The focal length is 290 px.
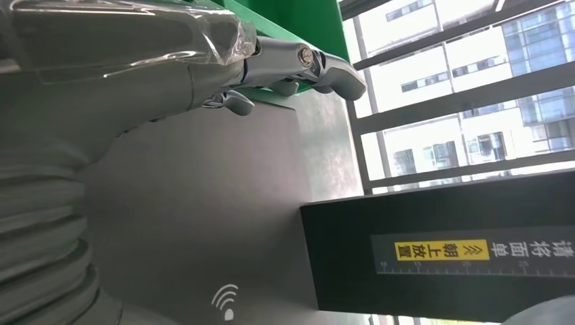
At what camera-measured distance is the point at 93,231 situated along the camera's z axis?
0.554 ft

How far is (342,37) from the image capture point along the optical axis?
1.587 feet
